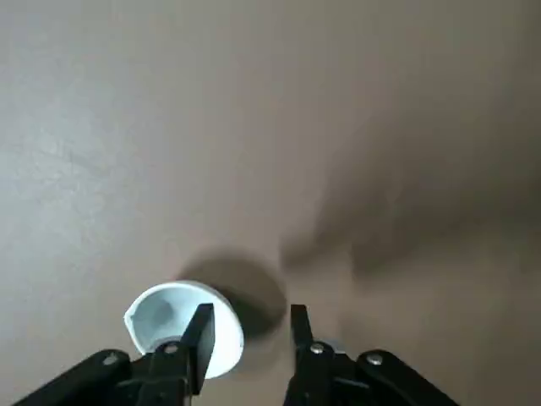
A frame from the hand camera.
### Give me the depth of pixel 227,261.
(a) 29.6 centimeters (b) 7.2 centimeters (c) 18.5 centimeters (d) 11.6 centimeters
(c)

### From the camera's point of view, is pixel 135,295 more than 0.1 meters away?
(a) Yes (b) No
(a)

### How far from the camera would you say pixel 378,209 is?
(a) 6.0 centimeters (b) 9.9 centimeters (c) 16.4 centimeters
(c)

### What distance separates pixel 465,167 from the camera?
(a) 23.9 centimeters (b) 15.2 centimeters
(b)

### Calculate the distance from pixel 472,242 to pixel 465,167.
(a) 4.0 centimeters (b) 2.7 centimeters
(a)

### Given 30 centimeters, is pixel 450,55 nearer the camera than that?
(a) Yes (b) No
(a)

